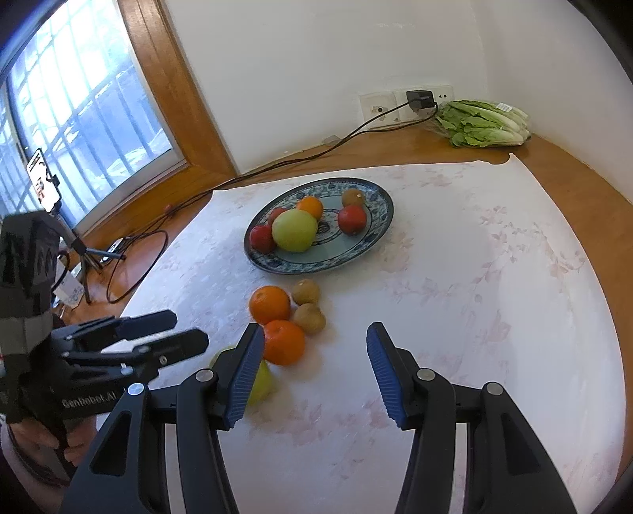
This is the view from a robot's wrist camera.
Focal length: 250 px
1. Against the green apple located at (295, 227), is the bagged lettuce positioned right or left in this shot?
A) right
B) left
A)
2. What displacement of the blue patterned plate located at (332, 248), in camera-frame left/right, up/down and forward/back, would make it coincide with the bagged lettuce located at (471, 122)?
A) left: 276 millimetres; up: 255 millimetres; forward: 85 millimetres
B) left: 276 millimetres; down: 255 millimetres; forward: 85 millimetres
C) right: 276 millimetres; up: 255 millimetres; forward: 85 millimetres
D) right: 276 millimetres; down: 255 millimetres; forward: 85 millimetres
C)
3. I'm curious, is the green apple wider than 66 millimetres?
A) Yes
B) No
B)
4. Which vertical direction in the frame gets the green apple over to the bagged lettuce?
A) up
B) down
A)
